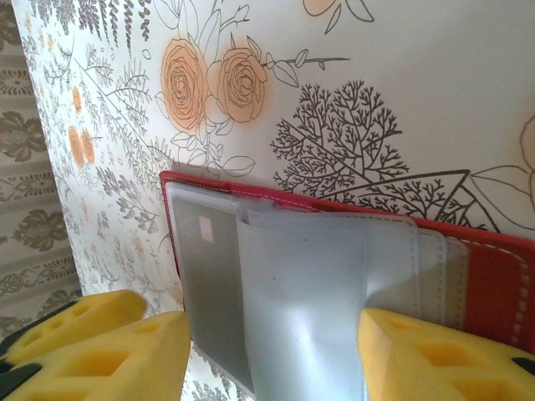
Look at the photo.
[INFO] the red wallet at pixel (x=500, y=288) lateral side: Right
